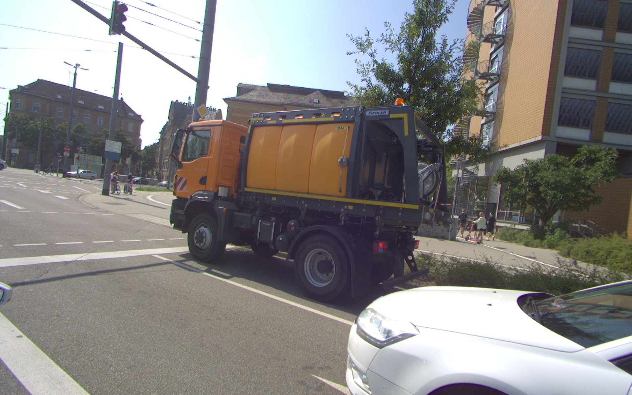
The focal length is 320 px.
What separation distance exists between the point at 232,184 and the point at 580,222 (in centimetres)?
2644

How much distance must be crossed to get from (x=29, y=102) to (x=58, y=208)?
261ft

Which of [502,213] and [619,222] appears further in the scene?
[502,213]

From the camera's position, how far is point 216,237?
6.74 meters

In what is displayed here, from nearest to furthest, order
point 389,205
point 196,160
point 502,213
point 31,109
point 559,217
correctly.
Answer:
point 389,205, point 196,160, point 559,217, point 502,213, point 31,109

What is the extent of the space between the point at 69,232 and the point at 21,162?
3347 inches

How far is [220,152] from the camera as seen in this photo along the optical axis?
273 inches

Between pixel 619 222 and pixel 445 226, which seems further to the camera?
pixel 619 222

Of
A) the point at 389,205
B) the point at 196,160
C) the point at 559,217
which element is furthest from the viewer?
the point at 559,217

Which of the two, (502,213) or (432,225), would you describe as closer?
(432,225)

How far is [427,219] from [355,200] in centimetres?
109

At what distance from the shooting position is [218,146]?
6.89 metres

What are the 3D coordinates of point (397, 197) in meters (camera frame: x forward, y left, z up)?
(6.84, -1.69, 0.19)

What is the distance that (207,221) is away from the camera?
6814 millimetres

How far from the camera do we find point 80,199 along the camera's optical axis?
18.3m

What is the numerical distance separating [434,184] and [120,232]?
8.62 m

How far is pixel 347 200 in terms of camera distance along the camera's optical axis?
16.6 feet

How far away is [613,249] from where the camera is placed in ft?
47.7

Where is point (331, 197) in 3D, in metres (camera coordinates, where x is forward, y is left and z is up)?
(5.21, -0.23, 0.13)

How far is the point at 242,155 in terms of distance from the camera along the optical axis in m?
7.45

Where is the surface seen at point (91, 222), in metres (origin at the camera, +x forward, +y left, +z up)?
(10.73, 7.48, -0.50)

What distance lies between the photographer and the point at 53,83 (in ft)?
249

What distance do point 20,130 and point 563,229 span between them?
87.1 metres
